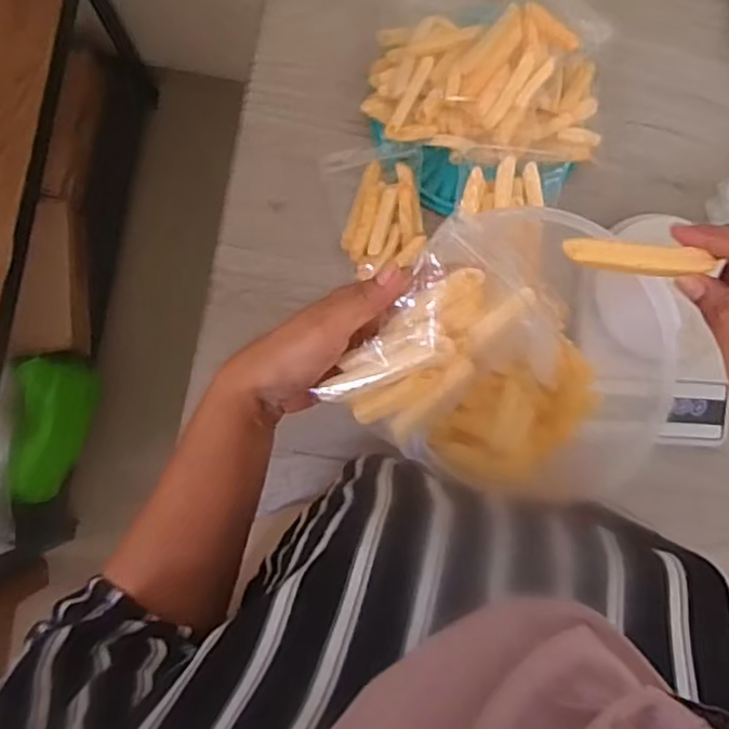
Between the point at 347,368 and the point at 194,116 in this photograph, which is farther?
the point at 194,116

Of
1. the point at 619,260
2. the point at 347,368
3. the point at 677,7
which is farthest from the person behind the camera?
the point at 677,7

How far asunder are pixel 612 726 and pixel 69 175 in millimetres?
1200

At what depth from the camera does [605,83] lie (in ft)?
2.381

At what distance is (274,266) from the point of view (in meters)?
0.686

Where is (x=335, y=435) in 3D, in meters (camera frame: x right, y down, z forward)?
(-0.028, 0.068, 0.688)

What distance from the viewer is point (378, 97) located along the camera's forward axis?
0.660 metres

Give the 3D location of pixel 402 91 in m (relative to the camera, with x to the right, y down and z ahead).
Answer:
(0.035, -0.248, 0.649)

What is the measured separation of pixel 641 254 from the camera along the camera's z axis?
38.1 centimetres

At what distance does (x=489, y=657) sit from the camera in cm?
27.3

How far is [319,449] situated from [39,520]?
0.798 metres

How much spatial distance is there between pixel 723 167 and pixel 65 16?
2.759 ft

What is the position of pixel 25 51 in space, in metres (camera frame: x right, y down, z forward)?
(-0.452, -0.417, 0.953)

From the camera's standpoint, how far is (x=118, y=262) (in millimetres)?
1372

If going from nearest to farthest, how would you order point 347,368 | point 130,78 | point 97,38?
point 347,368
point 97,38
point 130,78

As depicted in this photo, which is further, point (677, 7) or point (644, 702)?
point (677, 7)

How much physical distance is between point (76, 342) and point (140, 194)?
358 mm

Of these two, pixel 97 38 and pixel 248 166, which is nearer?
pixel 248 166

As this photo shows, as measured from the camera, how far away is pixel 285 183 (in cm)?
68.6

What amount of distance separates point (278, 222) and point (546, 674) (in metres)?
0.514

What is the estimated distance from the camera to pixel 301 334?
410 millimetres

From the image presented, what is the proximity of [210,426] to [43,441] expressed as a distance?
857 mm

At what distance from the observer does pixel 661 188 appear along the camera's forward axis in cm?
69.5
